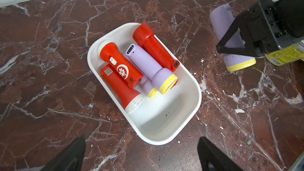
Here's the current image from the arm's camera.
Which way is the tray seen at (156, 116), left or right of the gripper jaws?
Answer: right
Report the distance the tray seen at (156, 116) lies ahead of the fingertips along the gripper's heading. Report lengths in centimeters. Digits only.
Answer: 15.5
